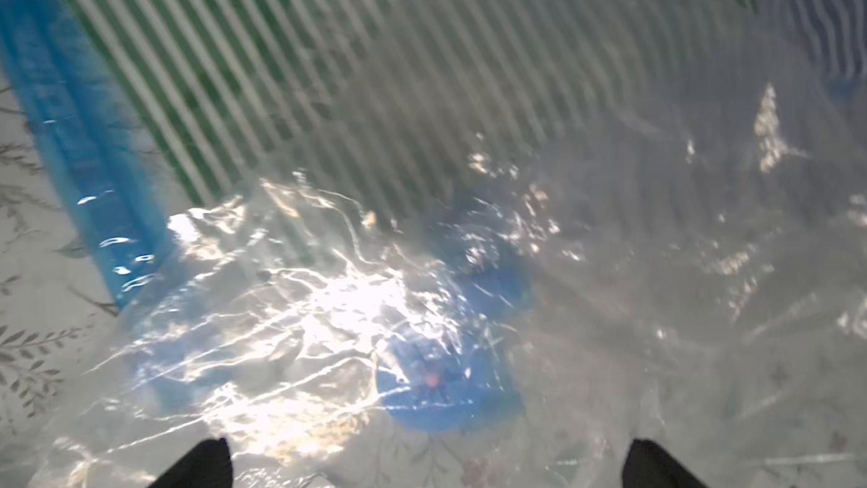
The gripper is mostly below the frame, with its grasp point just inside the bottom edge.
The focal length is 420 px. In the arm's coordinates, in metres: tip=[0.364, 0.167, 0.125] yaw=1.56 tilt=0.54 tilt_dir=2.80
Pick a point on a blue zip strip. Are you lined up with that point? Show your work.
Blue zip strip: at (73, 106)
Where the gripper would land: (392, 349)
Gap right in the image ≈ -0.140 m
Gap up in the image ≈ 0.103 m
Image right, in the arm's axes = (cos(yaw), sin(yaw)) = (cos(1.56), sin(1.56)) = (0.011, 1.000)
Image up, in the arm's axes = (-sin(yaw), cos(yaw)) = (-1.000, 0.011)
Move = gap right × image right + gap up × image up = -0.140 × (0.011, 1.000) + 0.103 × (-1.000, 0.011) = (-0.105, -0.139) m
Goal = tip + move = (0.364, 0.167) + (-0.105, -0.139) = (0.259, 0.028) m
Distance to move = √((-0.105)² + (-0.139)²) = 0.174 m
Lined up (within 0.02 m)? 0.174 ≥ 0.02, so no
